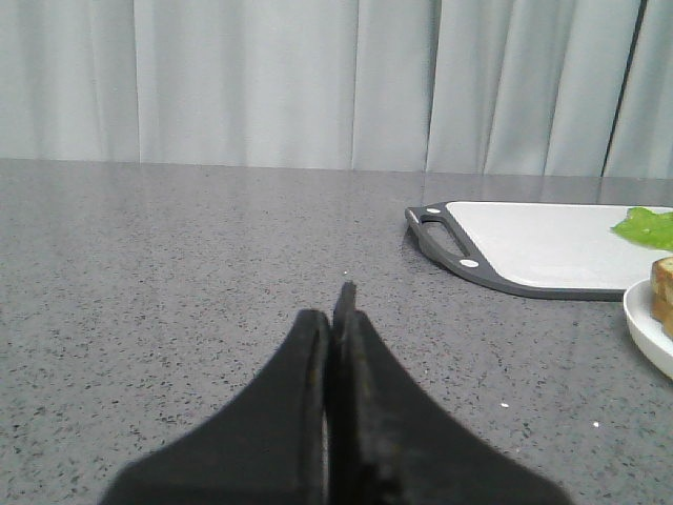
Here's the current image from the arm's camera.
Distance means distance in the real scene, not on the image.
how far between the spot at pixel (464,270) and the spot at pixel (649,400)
about 0.164 meters
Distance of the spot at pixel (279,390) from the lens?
about 0.082 meters
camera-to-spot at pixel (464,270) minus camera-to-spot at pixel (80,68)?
about -0.301 meters
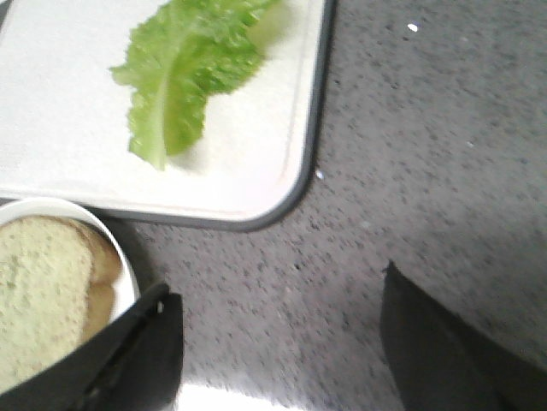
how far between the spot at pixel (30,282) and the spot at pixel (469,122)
about 0.267 meters
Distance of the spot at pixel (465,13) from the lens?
about 0.261 meters
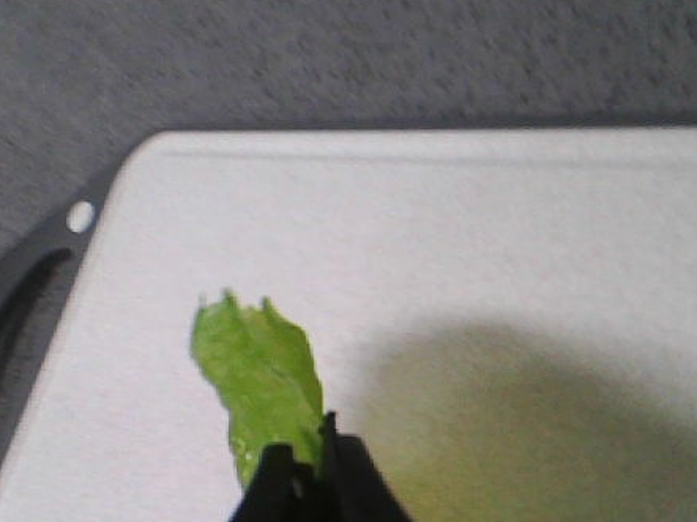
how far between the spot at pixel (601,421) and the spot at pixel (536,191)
about 0.068 meters
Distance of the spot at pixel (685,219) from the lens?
about 0.191 meters
